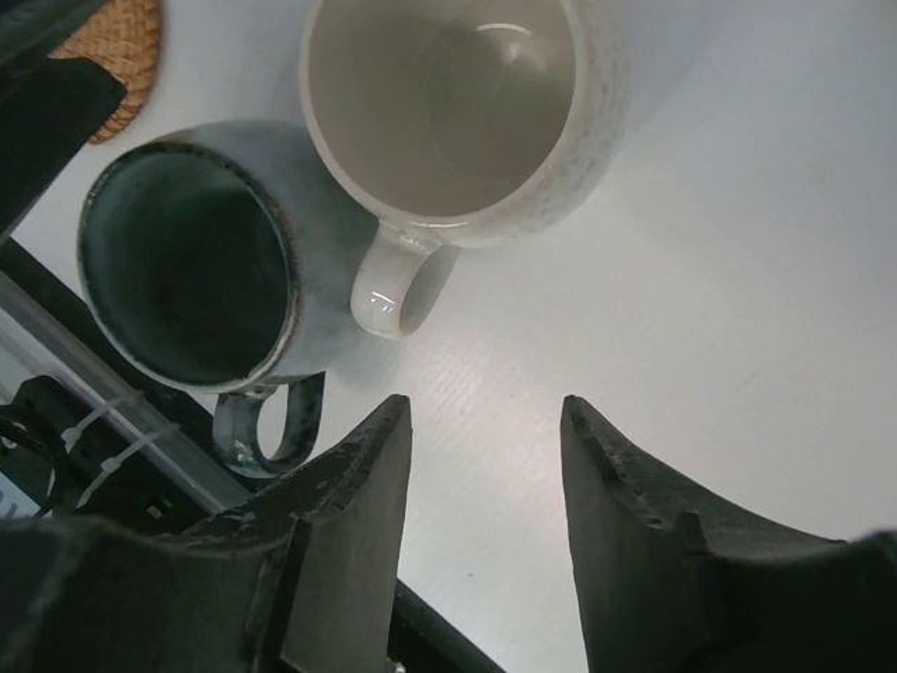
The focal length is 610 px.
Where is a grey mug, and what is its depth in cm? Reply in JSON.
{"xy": [226, 232], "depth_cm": 24.5}
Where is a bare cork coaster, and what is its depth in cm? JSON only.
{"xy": [118, 38], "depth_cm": 25.9}
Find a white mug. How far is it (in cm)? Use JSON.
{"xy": [464, 91], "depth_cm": 23.5}
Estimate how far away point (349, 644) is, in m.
0.081
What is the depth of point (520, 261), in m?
0.250
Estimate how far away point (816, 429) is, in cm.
24.0
